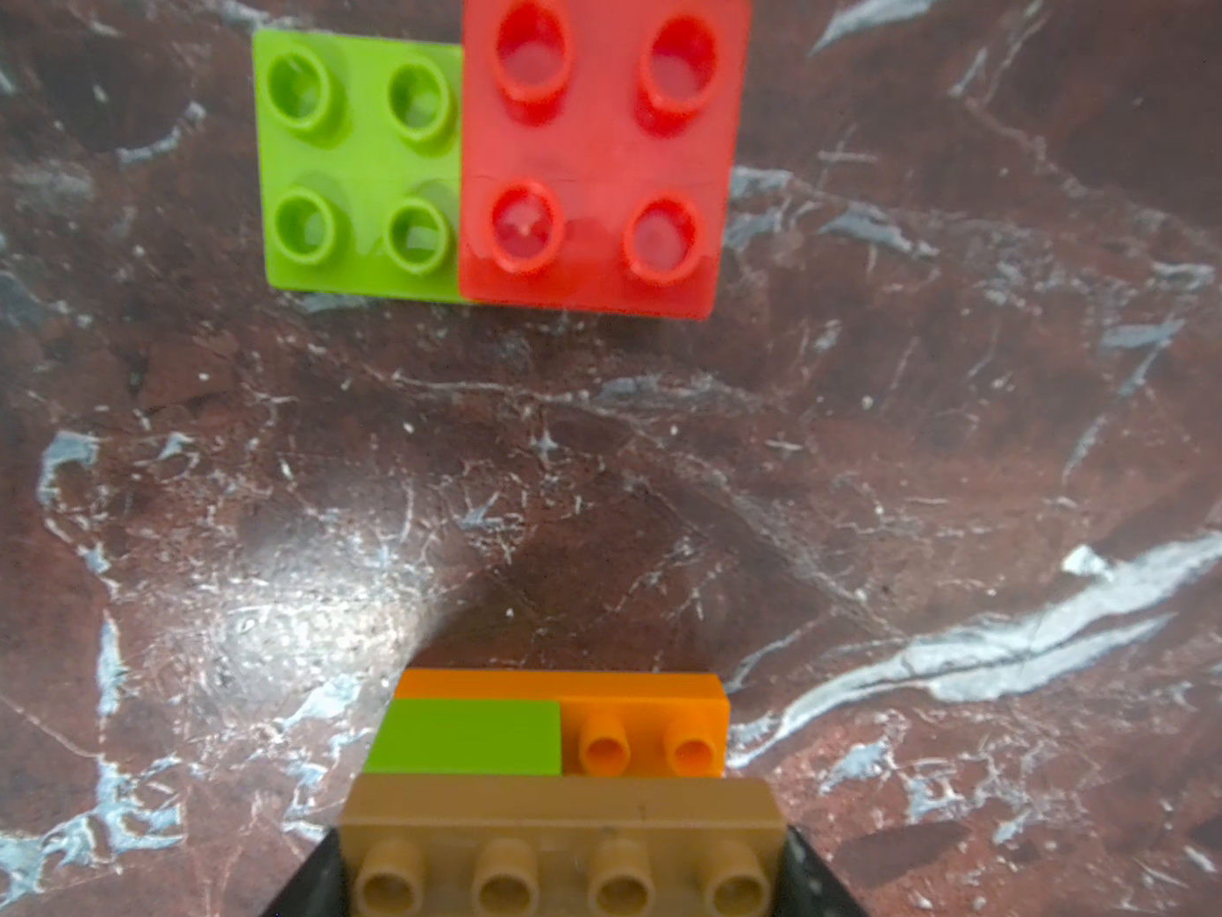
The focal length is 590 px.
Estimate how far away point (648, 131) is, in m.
0.068
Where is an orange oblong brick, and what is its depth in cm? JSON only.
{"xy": [639, 707], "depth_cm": 11.1}
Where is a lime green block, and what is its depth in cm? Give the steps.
Location: (468, 737)
Opposite edges: (377, 736), (561, 738)
Size in pixels = √((561 - 377)² + (738 - 736)²) = 184 px
True size ≈ 3.2 cm
Depth = focal length × true size / size in pixels = 590 × 3.2 / 184 = 10.3 cm
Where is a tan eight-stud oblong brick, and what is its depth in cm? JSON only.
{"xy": [558, 904], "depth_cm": 8.5}
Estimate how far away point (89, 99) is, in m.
0.092
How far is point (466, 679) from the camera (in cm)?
11.6
